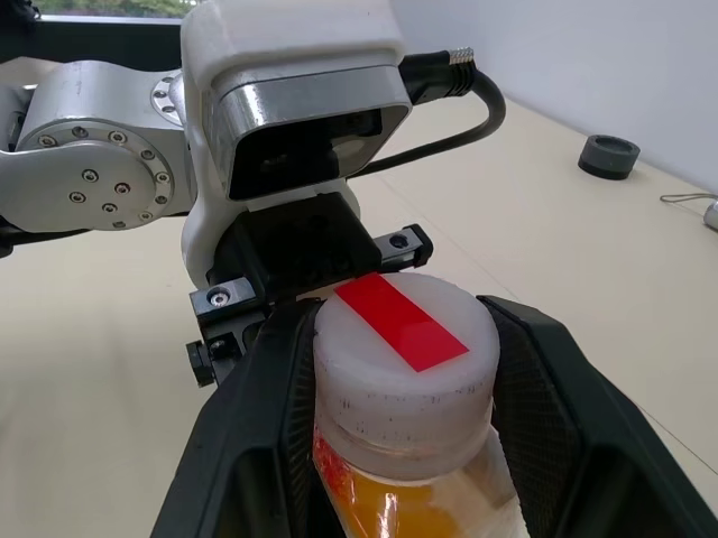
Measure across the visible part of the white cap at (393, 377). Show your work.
Physical size ≈ 3.3 cm
Edge pixels: (316, 377), (494, 377)
Size in the image = 494 - 316 = 178 px
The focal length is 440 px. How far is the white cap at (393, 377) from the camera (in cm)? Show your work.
Depth = focal length × physical size / size in the image = 440 × 3.3 / 178 = 8.2 cm
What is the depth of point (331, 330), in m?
0.09
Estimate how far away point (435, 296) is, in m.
0.10
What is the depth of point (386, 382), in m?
0.08
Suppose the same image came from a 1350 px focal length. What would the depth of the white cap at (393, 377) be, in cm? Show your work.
Depth = focal length × physical size / size in the image = 1350 × 3.3 / 178 = 25.0 cm
